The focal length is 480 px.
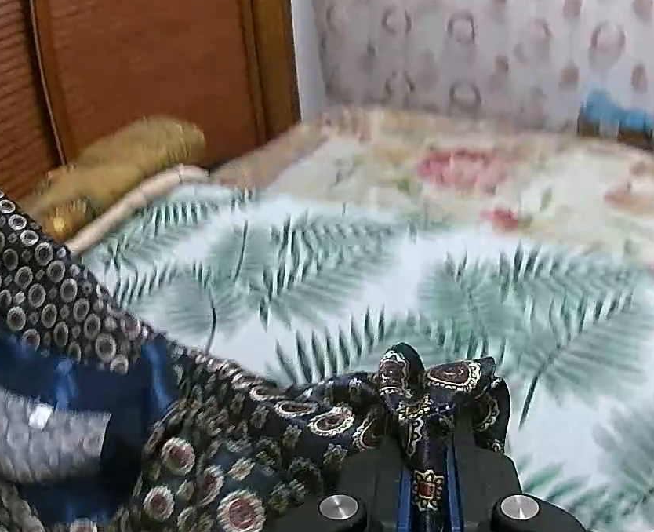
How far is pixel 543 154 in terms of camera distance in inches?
50.89

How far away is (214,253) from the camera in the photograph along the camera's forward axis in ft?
1.566

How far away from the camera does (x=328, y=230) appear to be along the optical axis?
1.599 feet

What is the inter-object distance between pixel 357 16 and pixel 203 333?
2.208 m

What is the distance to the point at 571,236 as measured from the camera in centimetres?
92.1

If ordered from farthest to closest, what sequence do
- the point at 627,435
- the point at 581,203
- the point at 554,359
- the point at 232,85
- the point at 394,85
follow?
the point at 394,85 > the point at 232,85 > the point at 581,203 > the point at 554,359 > the point at 627,435

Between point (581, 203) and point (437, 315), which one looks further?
point (581, 203)

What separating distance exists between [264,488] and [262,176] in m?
1.153

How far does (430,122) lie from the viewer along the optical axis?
1595mm

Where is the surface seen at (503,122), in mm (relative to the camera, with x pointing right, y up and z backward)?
(777, 667, -2091)

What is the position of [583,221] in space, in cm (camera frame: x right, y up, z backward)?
(55.1, 10.3, -97.1)

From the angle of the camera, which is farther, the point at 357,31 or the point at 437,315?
the point at 357,31

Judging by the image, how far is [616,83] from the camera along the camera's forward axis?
68.21 inches

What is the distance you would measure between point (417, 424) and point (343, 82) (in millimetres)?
2496

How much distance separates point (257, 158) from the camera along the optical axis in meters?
1.359

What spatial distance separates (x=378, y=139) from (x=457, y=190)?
40.7cm

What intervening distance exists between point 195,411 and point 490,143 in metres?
1.378

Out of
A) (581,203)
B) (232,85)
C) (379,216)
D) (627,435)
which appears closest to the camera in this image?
(627,435)

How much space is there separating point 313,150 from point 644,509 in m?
1.311

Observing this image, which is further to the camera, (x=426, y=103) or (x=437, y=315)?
(x=426, y=103)

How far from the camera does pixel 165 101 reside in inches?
47.97

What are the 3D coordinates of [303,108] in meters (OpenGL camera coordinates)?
(-0.149, 0.839, -2.577)

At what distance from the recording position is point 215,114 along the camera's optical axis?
138.8 cm
